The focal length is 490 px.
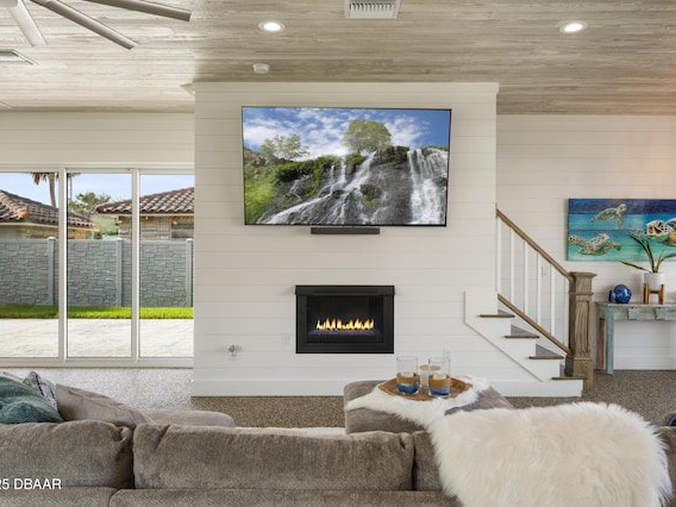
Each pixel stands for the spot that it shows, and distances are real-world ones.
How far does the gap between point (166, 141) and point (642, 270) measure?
539 centimetres

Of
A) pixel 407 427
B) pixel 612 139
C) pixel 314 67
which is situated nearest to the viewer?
pixel 407 427

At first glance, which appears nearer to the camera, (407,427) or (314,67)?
(407,427)

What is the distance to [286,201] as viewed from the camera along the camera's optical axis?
4295 mm

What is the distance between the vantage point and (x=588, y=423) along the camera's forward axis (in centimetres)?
126

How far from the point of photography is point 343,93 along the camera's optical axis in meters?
4.36

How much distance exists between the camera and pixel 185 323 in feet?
18.1

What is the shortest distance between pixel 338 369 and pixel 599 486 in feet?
11.1

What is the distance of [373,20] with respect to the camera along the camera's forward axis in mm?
3149

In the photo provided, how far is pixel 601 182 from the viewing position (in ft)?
17.2

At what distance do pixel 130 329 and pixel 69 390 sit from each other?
3925 mm

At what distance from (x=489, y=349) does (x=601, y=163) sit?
2.52 meters

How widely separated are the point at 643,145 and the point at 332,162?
3.52m

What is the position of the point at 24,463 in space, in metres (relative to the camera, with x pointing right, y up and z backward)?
(-0.82, -0.55, -1.29)

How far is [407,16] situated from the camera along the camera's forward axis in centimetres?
307

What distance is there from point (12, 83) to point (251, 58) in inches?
93.1

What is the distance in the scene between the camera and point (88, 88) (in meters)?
4.57

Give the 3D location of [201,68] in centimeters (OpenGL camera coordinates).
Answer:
(-113, 153, -405)

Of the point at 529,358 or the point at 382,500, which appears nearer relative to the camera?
the point at 382,500

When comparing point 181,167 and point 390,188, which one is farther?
point 181,167

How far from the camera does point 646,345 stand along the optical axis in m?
5.29

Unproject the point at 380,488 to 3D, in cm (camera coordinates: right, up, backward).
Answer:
(11, -61, -126)

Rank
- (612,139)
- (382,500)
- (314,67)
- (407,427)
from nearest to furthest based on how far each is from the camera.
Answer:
1. (382,500)
2. (407,427)
3. (314,67)
4. (612,139)
